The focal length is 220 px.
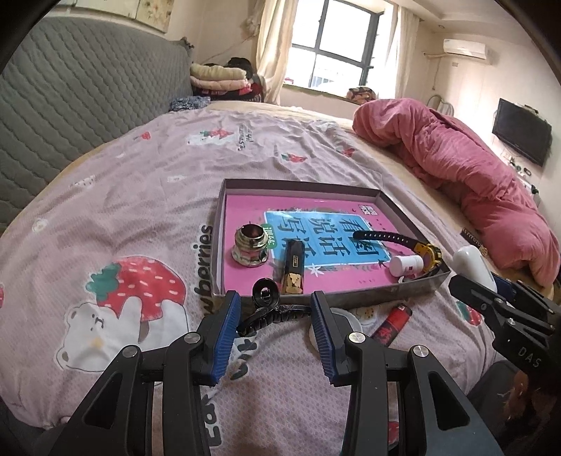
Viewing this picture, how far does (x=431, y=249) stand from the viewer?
24.9 centimetres

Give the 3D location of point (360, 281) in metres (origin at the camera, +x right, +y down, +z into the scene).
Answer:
(0.099, 0.048, 0.241)

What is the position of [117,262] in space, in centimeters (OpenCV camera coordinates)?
(-18.1, 2.5, 19.7)

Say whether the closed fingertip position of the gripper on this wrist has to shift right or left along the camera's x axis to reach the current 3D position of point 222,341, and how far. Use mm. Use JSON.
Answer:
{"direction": "left", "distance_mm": 23}

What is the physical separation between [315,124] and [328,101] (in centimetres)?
221.6

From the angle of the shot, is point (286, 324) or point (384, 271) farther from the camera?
point (384, 271)

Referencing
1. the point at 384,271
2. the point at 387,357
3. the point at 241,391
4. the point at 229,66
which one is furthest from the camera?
the point at 229,66

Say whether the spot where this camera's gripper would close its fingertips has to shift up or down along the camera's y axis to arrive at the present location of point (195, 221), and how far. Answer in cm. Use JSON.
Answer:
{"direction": "up", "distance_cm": 6.1}

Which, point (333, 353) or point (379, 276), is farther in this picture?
point (379, 276)

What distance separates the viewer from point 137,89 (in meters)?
0.650

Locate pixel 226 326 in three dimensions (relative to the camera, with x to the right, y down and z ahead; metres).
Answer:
(-0.023, 0.038, 0.090)

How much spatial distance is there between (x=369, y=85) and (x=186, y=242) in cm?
398.7

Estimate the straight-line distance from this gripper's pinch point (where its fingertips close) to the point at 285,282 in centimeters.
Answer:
7.5

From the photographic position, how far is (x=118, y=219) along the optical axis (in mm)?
250

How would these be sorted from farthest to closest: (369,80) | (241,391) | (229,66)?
(369,80)
(229,66)
(241,391)

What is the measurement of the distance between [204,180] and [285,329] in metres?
0.309

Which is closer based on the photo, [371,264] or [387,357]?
[387,357]

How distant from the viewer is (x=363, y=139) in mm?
1009

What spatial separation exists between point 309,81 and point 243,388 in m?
3.844

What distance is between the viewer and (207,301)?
0.646ft

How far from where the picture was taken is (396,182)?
50.0 centimetres

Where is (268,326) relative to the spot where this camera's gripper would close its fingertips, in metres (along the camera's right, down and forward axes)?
(-0.008, 0.044, 0.057)

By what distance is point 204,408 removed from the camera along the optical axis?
122 mm

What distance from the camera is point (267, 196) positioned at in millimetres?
360

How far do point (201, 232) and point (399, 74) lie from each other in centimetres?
350.4

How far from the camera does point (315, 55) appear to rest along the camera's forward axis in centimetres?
249.8

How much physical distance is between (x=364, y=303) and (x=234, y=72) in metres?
1.976
